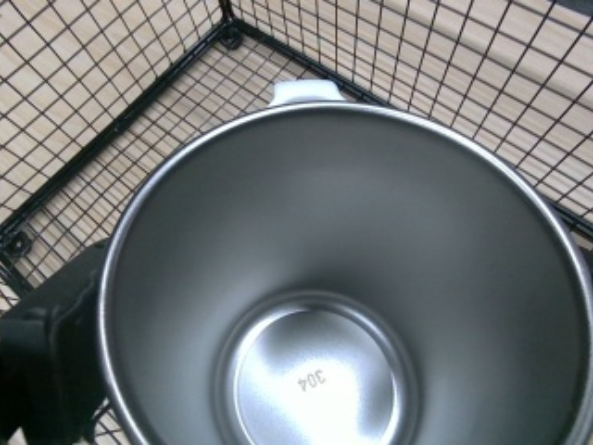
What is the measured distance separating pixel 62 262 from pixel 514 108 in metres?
0.262

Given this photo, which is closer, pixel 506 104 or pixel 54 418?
pixel 54 418

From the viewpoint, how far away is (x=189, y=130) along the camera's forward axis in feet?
0.784

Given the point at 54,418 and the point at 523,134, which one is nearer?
the point at 54,418

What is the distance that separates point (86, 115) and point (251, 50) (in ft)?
0.363

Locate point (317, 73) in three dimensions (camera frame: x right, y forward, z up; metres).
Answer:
(0.013, 0.245, 0.091)

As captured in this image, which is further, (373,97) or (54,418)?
(373,97)

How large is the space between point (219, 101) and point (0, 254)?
0.489ft

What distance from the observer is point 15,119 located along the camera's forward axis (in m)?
0.250

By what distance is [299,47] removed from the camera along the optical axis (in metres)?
0.254

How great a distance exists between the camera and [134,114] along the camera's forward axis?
244 millimetres

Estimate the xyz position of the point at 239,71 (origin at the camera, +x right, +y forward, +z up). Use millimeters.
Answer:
(-35, 252, 95)

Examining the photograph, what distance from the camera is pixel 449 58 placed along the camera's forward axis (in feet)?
0.781

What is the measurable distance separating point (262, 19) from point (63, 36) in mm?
140

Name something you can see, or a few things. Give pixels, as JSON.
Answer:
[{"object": "steel cup", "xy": [345, 279]}, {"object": "wire basket", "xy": [84, 119]}]

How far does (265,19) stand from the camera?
266mm

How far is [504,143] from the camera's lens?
0.218 meters

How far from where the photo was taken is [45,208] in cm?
22.7
